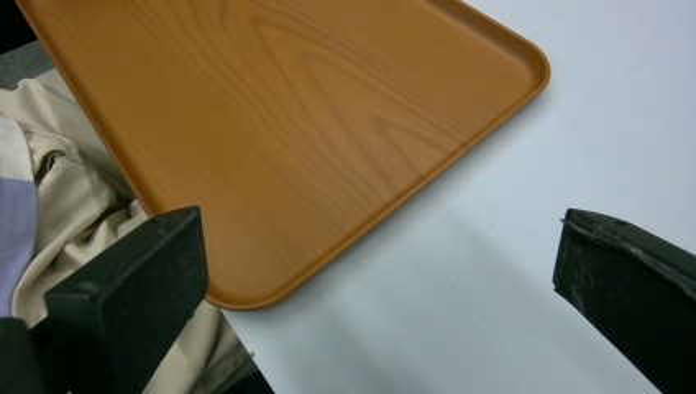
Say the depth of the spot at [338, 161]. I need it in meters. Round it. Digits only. 0.22
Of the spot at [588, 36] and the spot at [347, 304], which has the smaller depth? spot at [347, 304]
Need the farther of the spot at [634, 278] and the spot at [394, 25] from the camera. spot at [394, 25]
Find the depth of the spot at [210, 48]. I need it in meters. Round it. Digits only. 0.27
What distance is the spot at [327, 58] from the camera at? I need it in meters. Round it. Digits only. 0.26
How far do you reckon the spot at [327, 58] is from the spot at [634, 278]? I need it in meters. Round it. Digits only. 0.24
